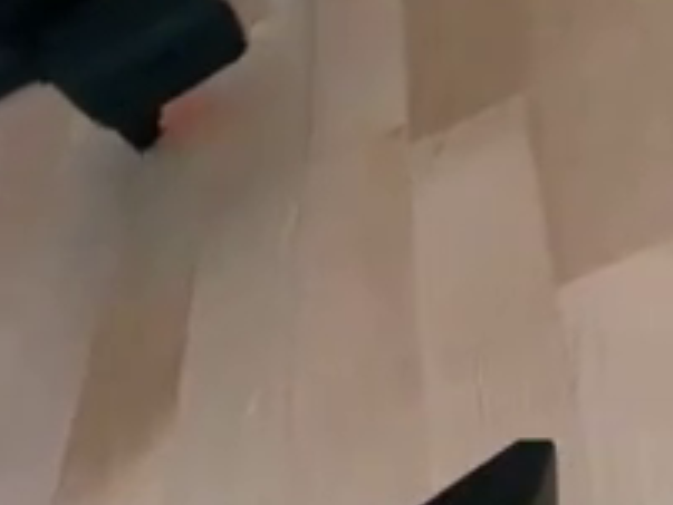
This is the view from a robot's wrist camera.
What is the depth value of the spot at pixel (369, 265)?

0.384 m

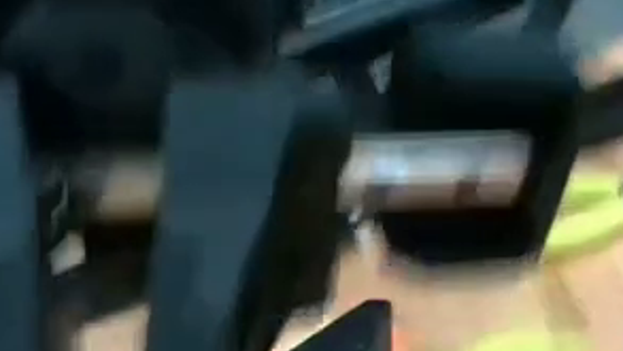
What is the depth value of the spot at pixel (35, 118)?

0.138 m

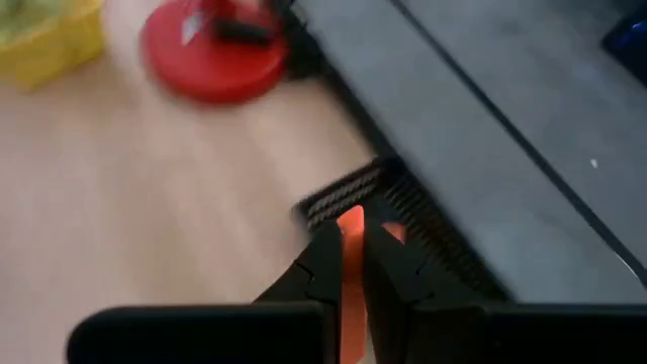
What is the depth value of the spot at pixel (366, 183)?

0.276 m

